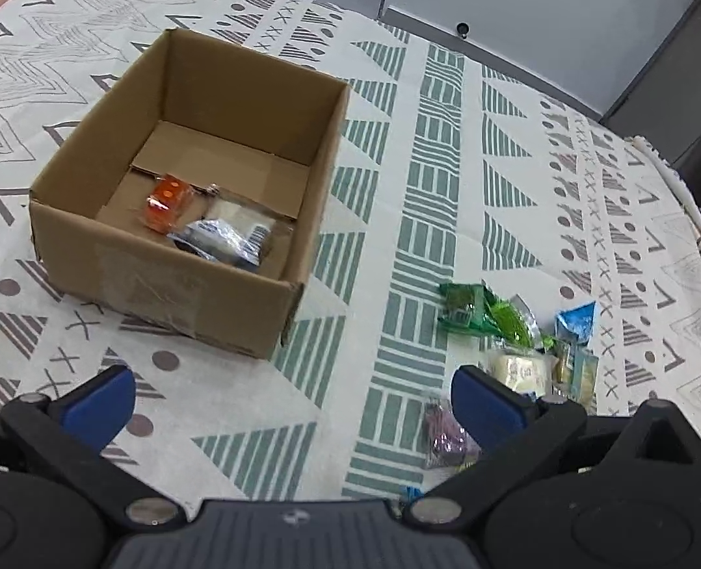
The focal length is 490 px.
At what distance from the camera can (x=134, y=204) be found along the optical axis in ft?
1.09

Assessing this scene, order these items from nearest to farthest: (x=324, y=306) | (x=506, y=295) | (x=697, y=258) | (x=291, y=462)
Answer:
1. (x=291, y=462)
2. (x=324, y=306)
3. (x=506, y=295)
4. (x=697, y=258)

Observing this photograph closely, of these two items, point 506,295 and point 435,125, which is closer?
point 506,295

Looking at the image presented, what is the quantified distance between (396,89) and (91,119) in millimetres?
376

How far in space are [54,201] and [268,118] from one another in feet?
0.64

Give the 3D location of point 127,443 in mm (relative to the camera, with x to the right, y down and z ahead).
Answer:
(-131, 98, 257)

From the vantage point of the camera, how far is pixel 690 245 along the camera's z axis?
541 millimetres

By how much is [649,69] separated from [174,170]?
169.8 cm

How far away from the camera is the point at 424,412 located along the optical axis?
1.092 feet

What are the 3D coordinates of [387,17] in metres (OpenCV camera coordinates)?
(0.146, -0.904, 1.465)

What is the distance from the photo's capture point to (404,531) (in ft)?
0.19

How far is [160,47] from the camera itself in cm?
31.3

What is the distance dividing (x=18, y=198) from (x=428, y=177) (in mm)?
372

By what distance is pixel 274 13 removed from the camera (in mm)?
540

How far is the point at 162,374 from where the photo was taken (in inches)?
11.16

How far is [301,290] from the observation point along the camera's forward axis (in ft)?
0.80

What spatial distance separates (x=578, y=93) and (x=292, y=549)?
6.136 ft

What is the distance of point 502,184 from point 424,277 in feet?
0.59

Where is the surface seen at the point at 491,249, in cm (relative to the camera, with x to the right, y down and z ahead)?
(13.5, -3.2, 44.5)

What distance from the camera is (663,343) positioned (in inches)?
18.20

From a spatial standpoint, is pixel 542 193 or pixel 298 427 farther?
pixel 542 193

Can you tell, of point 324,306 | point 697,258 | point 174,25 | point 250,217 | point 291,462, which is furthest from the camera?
point 697,258

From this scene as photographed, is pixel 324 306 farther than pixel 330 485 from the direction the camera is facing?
Yes
